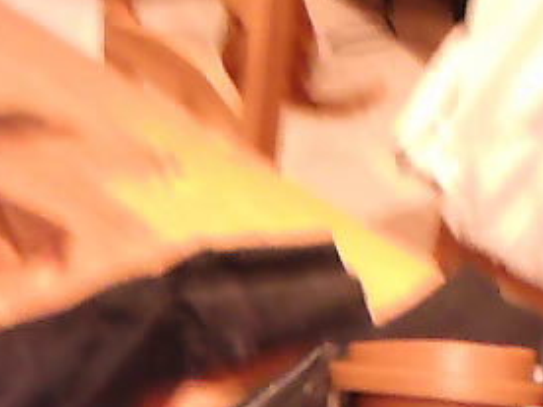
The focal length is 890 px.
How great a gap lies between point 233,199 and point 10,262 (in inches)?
4.90

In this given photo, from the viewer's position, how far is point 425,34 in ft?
7.579

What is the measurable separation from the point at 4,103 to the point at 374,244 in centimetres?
29.7

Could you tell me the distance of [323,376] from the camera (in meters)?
0.119

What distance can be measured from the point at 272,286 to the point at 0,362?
0.124m

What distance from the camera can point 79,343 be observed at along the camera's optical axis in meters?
0.425

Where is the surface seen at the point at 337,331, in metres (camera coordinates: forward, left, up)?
(0.429, -0.032, -0.062)

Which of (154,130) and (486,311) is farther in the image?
(154,130)

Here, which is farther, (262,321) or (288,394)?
(262,321)

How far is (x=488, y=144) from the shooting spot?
599mm

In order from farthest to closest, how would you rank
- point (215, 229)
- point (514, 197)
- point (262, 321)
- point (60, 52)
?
point (60, 52), point (514, 197), point (215, 229), point (262, 321)

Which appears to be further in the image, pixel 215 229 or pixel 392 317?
pixel 215 229

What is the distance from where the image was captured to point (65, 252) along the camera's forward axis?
1.674 feet

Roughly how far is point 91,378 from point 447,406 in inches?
12.11

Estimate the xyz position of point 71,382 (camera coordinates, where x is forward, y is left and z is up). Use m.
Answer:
(0.400, 0.084, -0.076)

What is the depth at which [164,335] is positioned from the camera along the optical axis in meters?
0.411

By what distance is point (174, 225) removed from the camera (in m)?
0.521

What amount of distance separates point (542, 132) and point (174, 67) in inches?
17.14

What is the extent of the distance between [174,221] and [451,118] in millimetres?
210

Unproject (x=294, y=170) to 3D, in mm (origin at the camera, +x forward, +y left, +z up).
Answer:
(1845, -46, 69)

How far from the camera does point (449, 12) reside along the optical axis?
2407 mm

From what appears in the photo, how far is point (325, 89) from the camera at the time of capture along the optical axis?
2.101 metres

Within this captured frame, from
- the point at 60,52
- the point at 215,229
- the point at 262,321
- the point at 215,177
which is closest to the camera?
the point at 262,321
